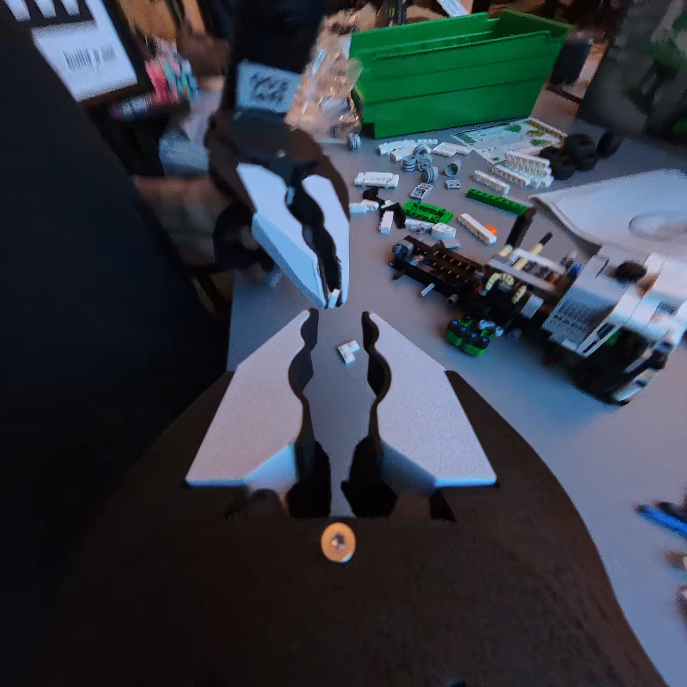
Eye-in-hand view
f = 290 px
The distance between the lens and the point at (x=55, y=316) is 0.159 m.
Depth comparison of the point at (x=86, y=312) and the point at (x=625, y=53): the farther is the point at (x=625, y=53).
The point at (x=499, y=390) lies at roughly 0.208 m from the camera.
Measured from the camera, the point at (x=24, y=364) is 0.137 m away.
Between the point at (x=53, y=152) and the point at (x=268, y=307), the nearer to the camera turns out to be the point at (x=53, y=152).
